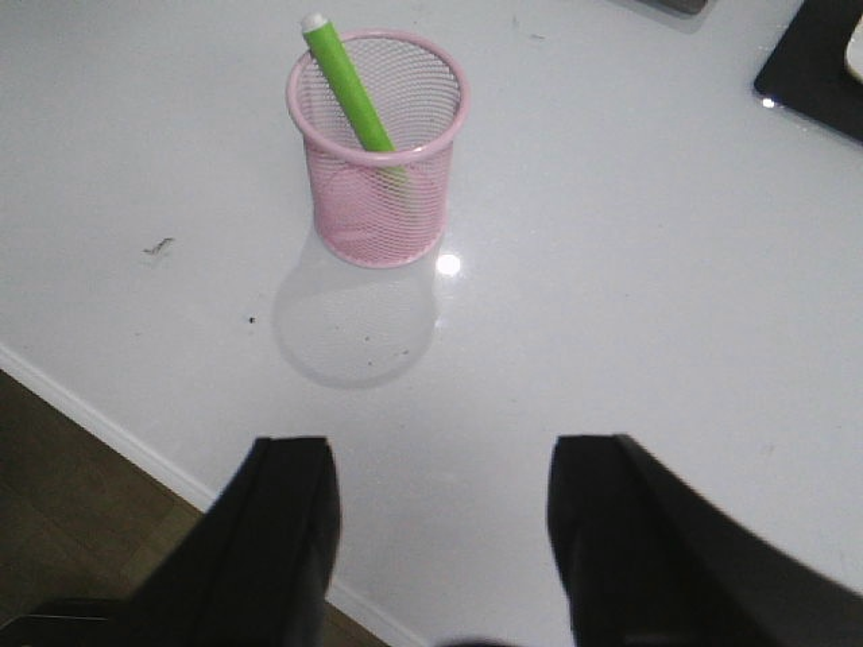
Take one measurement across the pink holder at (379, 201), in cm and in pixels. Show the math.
Actual span ≈ 12.6 cm
Edge pixels: (362, 31), (415, 260)
Span in pixels = √((415 - 362)² + (260 - 31)²) = 235 px
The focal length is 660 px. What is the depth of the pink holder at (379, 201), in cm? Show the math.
Depth = focal length × actual span / span in pixels = 660 × 12.6 / 235 = 35.4 cm
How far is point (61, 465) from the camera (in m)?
1.014
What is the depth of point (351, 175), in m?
0.321
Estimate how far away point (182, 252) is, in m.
0.389
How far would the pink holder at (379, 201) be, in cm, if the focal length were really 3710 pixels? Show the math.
Depth = focal length × actual span / span in pixels = 3710 × 12.6 / 235 = 198.9 cm
